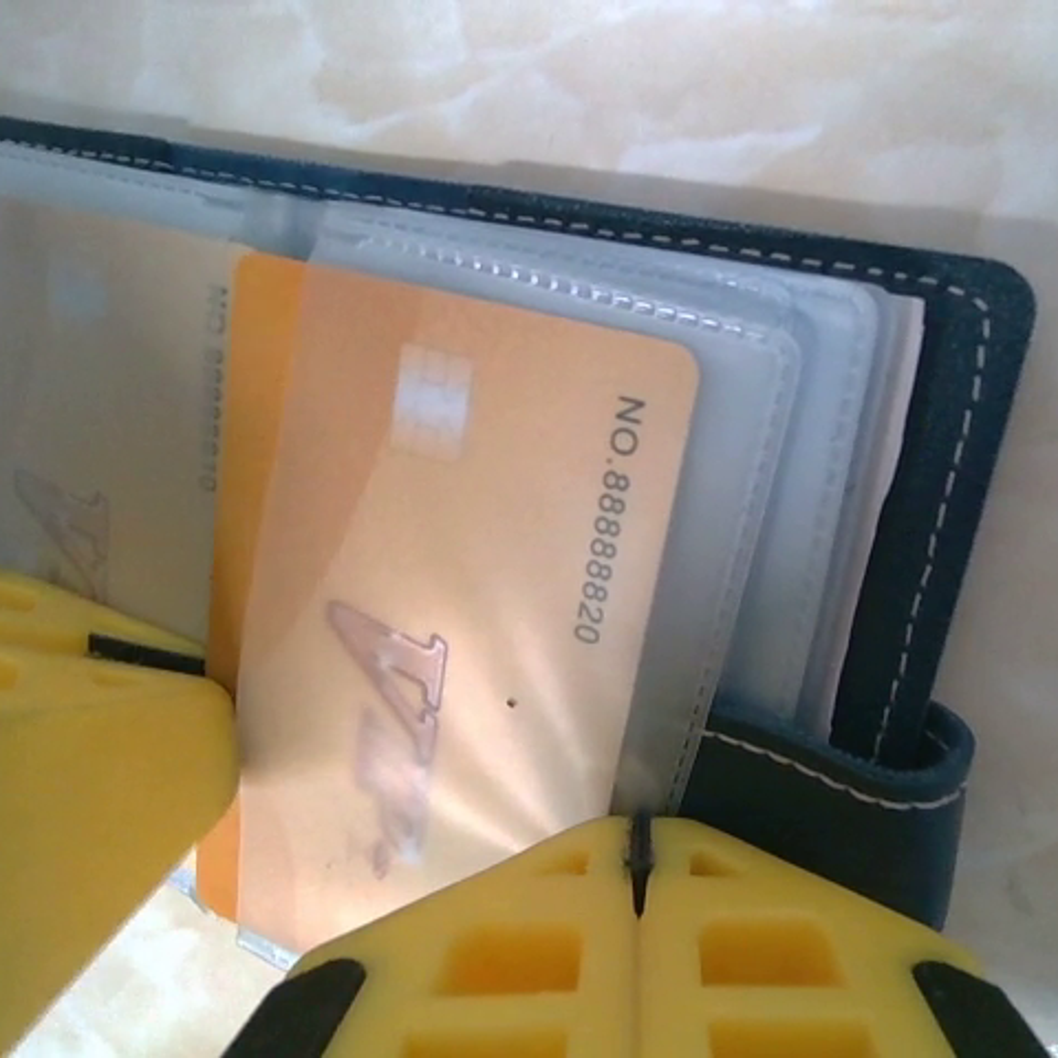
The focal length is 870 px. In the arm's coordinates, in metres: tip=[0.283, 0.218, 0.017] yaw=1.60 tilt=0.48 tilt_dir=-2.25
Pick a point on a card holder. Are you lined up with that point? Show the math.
Card holder: pixel (860, 805)
Where the gripper would land: (670, 830)
Gap right in the picture ≈ 0.023 m
Gap up in the picture ≈ 0.013 m
Picture right, in the arm's axes = (cos(yaw), sin(yaw)) = (cos(1.60), sin(1.60)) = (-0.029, 1.000)
Picture up, in the arm's axes = (-sin(yaw), cos(yaw)) = (-1.000, -0.029)
Move = gap right × picture right + gap up × picture up = 0.023 × (-0.029, 1.000) + 0.013 × (-1.000, -0.029) = (-0.014, 0.023) m
Target = tip + move = (0.283, 0.218) + (-0.014, 0.023) = (0.269, 0.241) m
Distance to move = √((-0.014)² + 0.023²) = 0.027 m
Lined up (within 0.02 m)? 0.027 ≥ 0.02, so no
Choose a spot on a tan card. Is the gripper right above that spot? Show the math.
Tan card: pixel (477, 468)
Where the gripper would land: (670, 830)
Gap right in the picture ≈ -0.016 m
Gap up in the picture ≈ 0.043 m
Picture right, in the arm's axes = (cos(yaw), sin(yaw)) = (cos(1.60), sin(1.60)) = (-0.029, 1.000)
Picture up, in the arm's axes = (-sin(yaw), cos(yaw)) = (-1.000, -0.029)
Move = gap right × picture right + gap up × picture up = -0.016 × (-0.029, 1.000) + 0.043 × (-1.000, -0.029) = (-0.043, -0.017) m
Target = tip + move = (0.283, 0.218) + (-0.043, -0.017) = (0.240, 0.201) m
Distance to move = √((-0.043)² + (-0.017)²) = 0.046 m
Lined up (within 0.02 m)? 0.046 ≥ 0.02, so no
